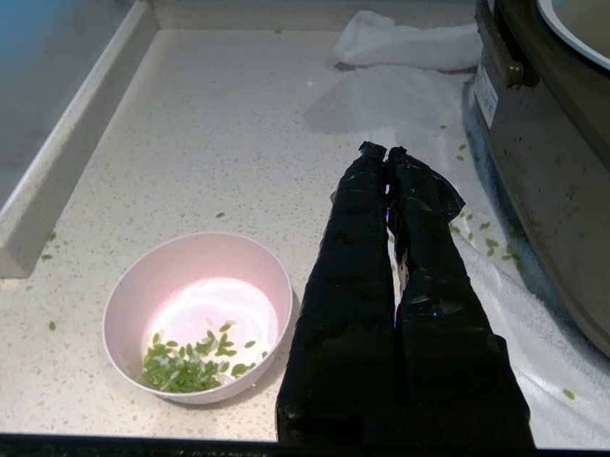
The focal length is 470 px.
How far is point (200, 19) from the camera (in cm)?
62.7
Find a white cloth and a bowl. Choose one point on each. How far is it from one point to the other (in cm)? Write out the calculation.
White cloth: pixel (391, 103), depth ≈ 51.6 cm
Bowl: pixel (206, 283), depth ≈ 35.4 cm
Gap across the image ≈ 23.4 cm
Depth gap = 51.6 - 35.4 = 16.2 cm
Distance = √(gap across the image² + depth gap²) = √(23.4² + 16.2²) = 28.5 cm
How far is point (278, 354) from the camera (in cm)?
32.2
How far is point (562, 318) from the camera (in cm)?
33.7
